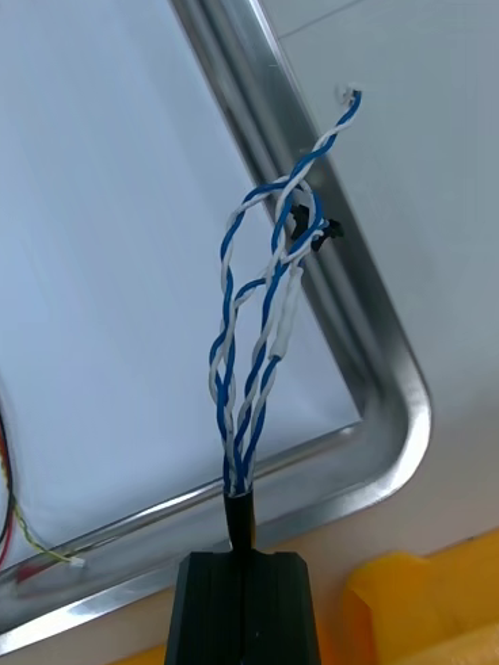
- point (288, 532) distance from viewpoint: 22.5 cm.
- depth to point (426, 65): 21.1 cm.
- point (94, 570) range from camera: 24.7 cm.
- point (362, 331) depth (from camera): 21.5 cm.
